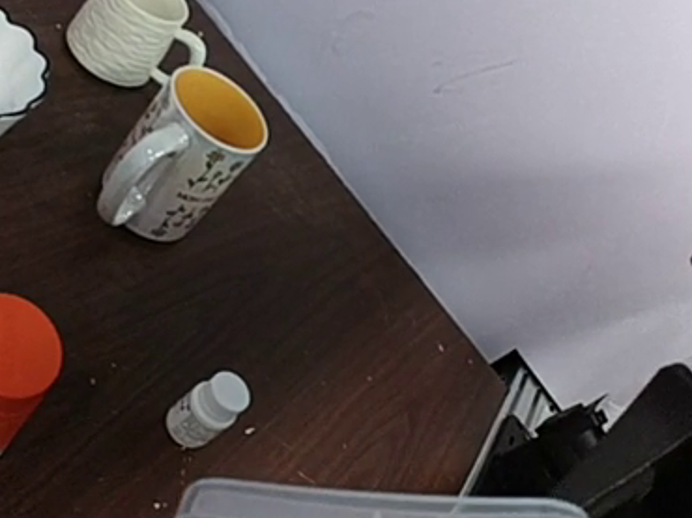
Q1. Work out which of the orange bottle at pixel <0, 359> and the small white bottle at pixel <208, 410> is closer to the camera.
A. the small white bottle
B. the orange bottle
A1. B.

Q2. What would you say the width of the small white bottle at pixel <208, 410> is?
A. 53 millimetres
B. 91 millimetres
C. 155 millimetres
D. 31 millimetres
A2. D.

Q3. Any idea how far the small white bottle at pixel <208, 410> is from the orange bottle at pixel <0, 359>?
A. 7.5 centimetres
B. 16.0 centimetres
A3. B.

